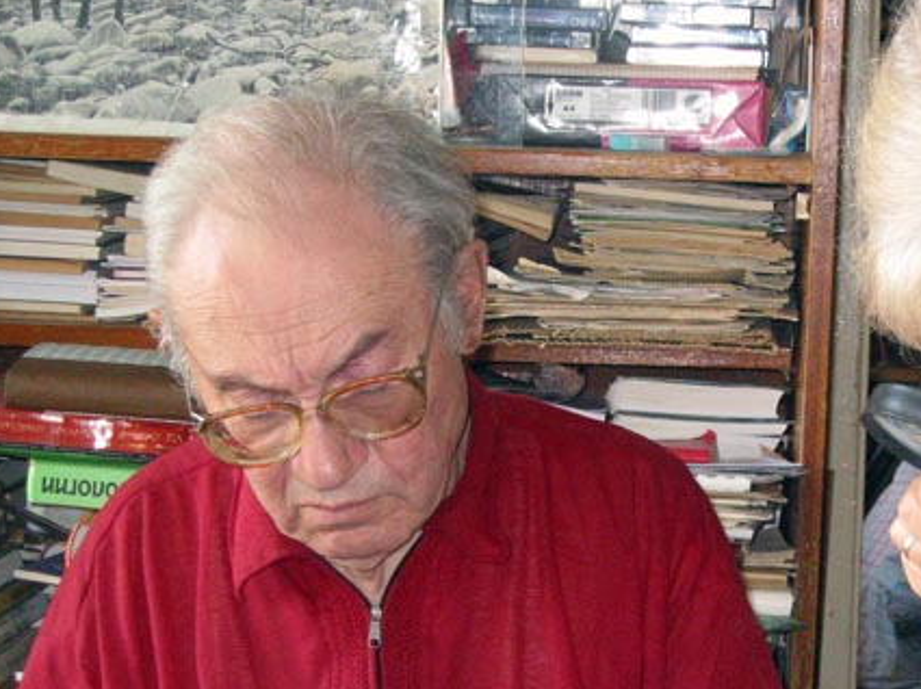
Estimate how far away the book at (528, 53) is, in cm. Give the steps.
Edge pixels: (476, 53), (598, 57)
True span ~ 18.1 cm
Span in the image = sqrt((598 - 476)**2 + (57 - 53)**2) = 122 px
Focal length ~ 1730 px
Depth = focal length * true span / span in the image = 1730 * 18.1 / 122 = 256.7 cm
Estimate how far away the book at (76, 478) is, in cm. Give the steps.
Edge pixels: (28, 460), (140, 468)
True span ~ 16.4 cm
Span in the image = sqrt((140 - 28)**2 + (468 - 460)**2) = 112 px
Depth = focal length * true span / span in the image = 1730 * 16.4 / 112 = 253.3 cm
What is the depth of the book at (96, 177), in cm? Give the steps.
Edge pixels: (45, 165), (145, 186)
True span ~ 15.4 cm
Span in the image = sqrt((145 - 45)**2 + (186 - 165)**2) = 102 px
Depth = focal length * true span / span in the image = 1730 * 15.4 / 102 = 261.2 cm
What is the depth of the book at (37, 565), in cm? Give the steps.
Edge pixels: (16, 570), (64, 570)
True span ~ 7.4 cm
Span in the image = 64 - 16 = 48 px
Depth = focal length * true span / span in the image = 1730 * 7.4 / 48 = 266.7 cm
